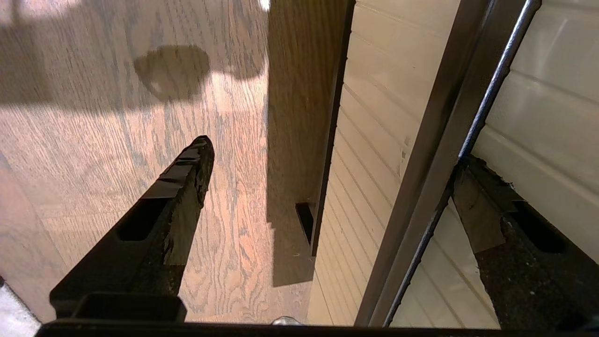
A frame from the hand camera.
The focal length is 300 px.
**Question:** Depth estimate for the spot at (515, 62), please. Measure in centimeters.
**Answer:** The distance from the camera to the spot at (515, 62) is 10.6 cm.

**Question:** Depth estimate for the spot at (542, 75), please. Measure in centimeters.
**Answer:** The distance from the camera to the spot at (542, 75) is 9.7 cm.

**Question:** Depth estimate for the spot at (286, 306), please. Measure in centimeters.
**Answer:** The distance from the camera to the spot at (286, 306) is 66.8 cm.

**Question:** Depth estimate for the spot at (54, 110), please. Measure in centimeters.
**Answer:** The distance from the camera to the spot at (54, 110) is 32.5 cm.

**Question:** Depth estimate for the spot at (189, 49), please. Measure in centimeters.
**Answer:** The distance from the camera to the spot at (189, 49) is 32.5 cm.

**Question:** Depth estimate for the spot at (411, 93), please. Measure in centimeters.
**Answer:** The distance from the camera to the spot at (411, 93) is 16.9 cm.

